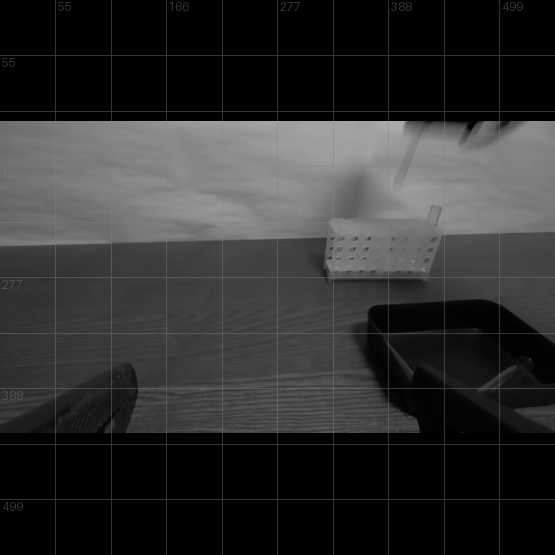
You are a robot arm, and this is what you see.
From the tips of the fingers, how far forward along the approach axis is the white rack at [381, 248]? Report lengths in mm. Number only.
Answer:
369
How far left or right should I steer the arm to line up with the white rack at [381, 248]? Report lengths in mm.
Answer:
171 to the right
